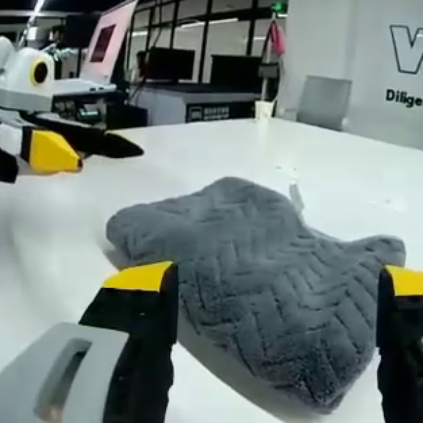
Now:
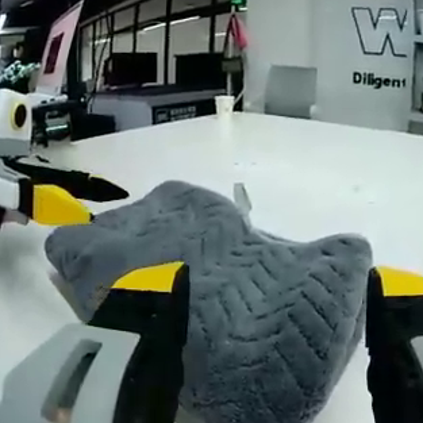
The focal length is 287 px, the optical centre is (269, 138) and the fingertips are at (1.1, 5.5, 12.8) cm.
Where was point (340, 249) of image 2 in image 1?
[381, 247]
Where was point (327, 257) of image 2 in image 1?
[370, 252]
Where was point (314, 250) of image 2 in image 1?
[358, 247]
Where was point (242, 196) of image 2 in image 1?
[296, 196]
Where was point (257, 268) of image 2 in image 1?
[311, 257]
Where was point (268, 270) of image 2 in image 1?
[320, 260]
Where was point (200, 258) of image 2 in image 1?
[265, 245]
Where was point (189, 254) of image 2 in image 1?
[256, 241]
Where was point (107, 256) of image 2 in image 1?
[174, 237]
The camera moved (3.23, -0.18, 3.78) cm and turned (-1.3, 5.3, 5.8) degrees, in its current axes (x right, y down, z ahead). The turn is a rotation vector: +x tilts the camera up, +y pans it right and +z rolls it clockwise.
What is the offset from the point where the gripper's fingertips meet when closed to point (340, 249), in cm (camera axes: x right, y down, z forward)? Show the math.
In image 1: (381, 247)
Lens distortion: too large to triangulate
Depth: about 18.9 cm
Right of the camera: about 5.1 cm
Down from the camera: about 7.9 cm
From the fingertips = (right, down, depth) - fingertips = (5.1, 7.9, 18.9) - (1.1, 5.5, 12.8) = (4.0, 2.4, 6.1) cm
Would closing now pinch that exact spot? no
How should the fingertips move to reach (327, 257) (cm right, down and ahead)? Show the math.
In image 1: (370, 252)
Lens distortion: too large to triangulate
Depth: about 18.5 cm
Right of the camera: about 4.1 cm
Down from the camera: about 8.3 cm
From the fingertips = (right, down, depth) - fingertips = (4.1, 8.3, 18.5) - (1.1, 5.5, 12.8) = (3.0, 2.8, 5.7) cm
Would closing now pinch that exact spot? no
